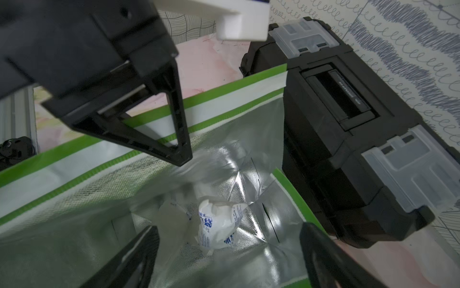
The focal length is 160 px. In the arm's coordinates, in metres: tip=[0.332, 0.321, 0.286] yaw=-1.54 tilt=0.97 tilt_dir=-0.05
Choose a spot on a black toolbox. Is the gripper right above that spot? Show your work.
Black toolbox: pixel (350, 121)
Going straight down, the gripper lands at: (218, 233)
Offset right in the picture ≈ 0.199 m
Offset up in the picture ≈ 0.144 m
Picture right, in the arm's axes = (cos(yaw), sin(yaw)) = (cos(-1.54), sin(-1.54)) = (0.031, -1.000)
Picture up, in the arm's axes = (-sin(yaw), cos(yaw)) = (1.000, 0.031)
Move = offset right × picture right + offset up × picture up = 0.199 × (0.031, -1.000) + 0.144 × (1.000, 0.031) = (0.150, -0.195) m
Goal = tip + move = (0.332, 0.321) + (0.150, -0.195) = (0.482, 0.126) m
Distance to move = √(0.150² + (-0.195)²) = 0.246 m
Lined up (within 0.02 m)? 0.246 ≥ 0.02, so no
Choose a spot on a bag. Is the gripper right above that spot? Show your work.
Bag: pixel (83, 195)
Going straight down, the gripper lands at: (218, 233)
Offset right in the picture ≈ -0.109 m
Offset up in the picture ≈ 0.022 m
Picture right, in the arm's axes = (cos(yaw), sin(yaw)) = (cos(-1.54), sin(-1.54)) = (0.031, -1.000)
Picture up, in the arm's axes = (-sin(yaw), cos(yaw)) = (1.000, 0.031)
Move = offset right × picture right + offset up × picture up = -0.109 × (0.031, -1.000) + 0.022 × (1.000, 0.031) = (0.019, 0.110) m
Goal = tip + move = (0.332, 0.321) + (0.019, 0.110) = (0.351, 0.431) m
Distance to move = √(0.019² + 0.110²) = 0.112 m
Lined up (within 0.02 m)? 0.112 ≥ 0.02, so no
